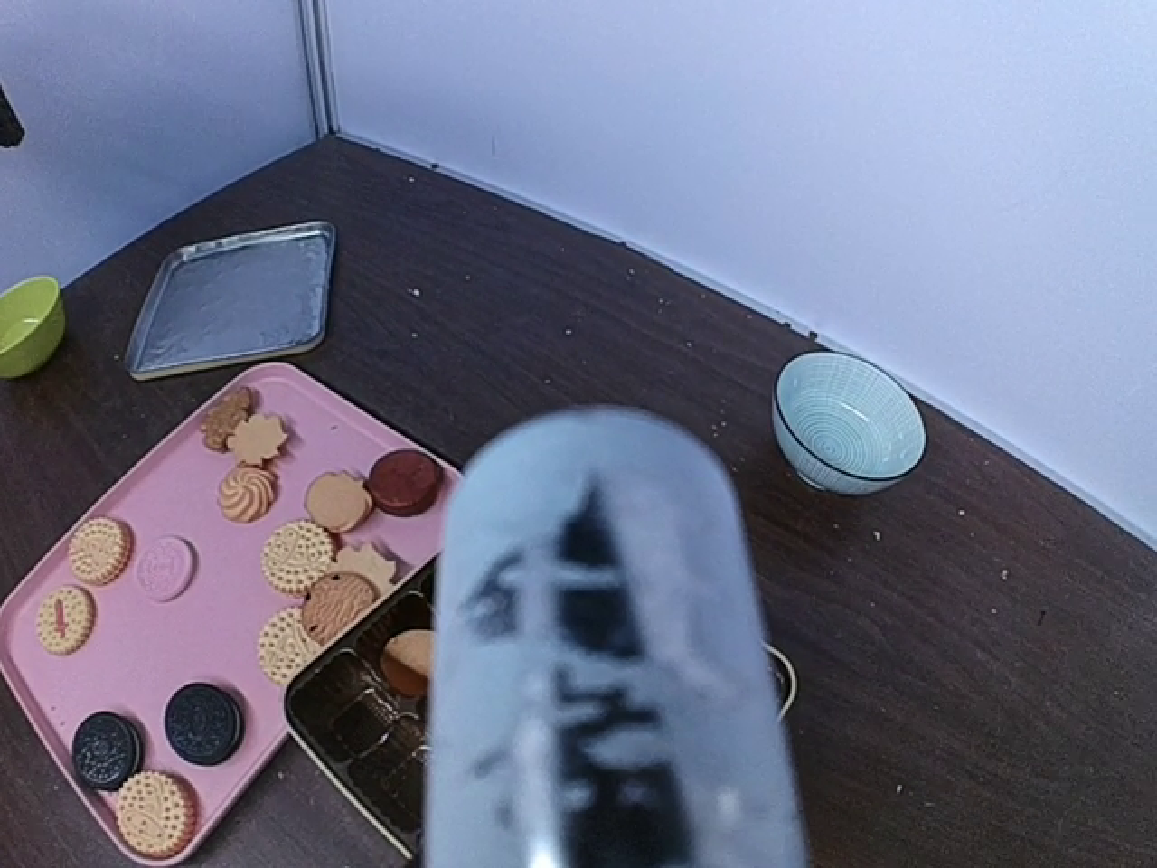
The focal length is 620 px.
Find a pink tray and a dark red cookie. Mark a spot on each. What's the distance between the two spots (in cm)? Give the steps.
Pink tray: at (147, 650), depth ≈ 28.2 cm
Dark red cookie: at (404, 487), depth ≈ 35.9 cm
Gap in the image plane ≈ 17.7 cm
Depth gap = 35.9 − 28.2 = 7.7 cm
Distance = √(gap in the image plane² + depth gap²) = √(17.7² + 7.7²) = 19.3 cm
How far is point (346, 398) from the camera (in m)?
0.42
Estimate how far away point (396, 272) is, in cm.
52.0
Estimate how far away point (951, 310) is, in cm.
44.6
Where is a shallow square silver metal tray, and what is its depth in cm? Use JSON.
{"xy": [230, 299], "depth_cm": 47.9}
